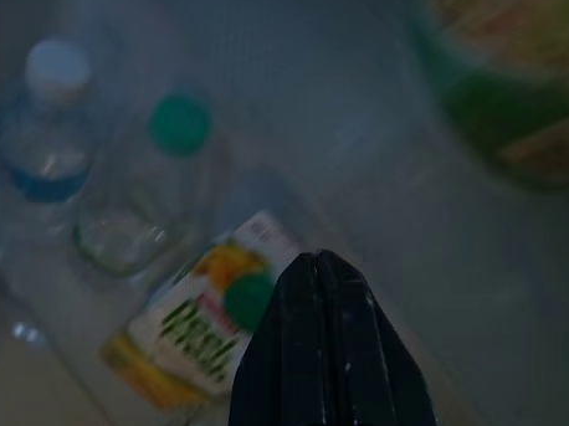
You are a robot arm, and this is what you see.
**Tell me the distance from the viewpoint to the surface at (x=411, y=425). [m] Roughly is fine.**
0.07 m.

**Report the point-to-point distance between the surface at (x=411, y=425) and the surface at (x=360, y=318). [m] Roughly is fine.**
0.02 m.

**Report the depth value at the surface at (x=337, y=355). [m] Roughly is fine.**
0.07 m.

**How much distance separates the camera from the surface at (x=360, y=318), in m? Roughly is fine.**
0.08 m.

